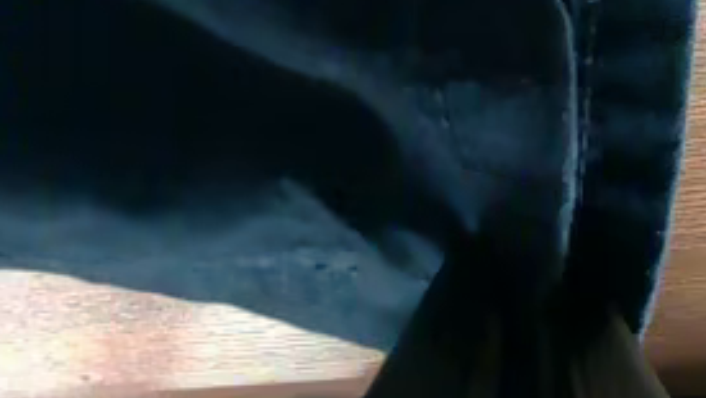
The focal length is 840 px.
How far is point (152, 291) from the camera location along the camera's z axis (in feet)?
0.69

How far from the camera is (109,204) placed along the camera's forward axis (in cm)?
16.7

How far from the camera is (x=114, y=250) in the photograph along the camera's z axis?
7.26 inches

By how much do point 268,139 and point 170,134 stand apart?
17mm

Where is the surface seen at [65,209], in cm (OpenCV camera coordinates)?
(-5.3, 0.1, 17.1)

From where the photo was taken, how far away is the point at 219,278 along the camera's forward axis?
0.633ft

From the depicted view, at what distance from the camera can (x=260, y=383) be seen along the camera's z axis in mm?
247

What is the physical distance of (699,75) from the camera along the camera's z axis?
13.0 centimetres

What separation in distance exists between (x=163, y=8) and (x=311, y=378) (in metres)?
0.13

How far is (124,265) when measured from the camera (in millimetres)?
193

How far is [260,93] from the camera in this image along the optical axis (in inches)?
5.66

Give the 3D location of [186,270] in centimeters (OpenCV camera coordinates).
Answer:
(-3.4, 1.5, 19.0)

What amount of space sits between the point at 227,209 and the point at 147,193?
0.049 ft

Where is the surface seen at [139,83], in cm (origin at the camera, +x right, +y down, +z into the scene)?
(-3.5, -2.0, 14.7)

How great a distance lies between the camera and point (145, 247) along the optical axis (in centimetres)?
18.0
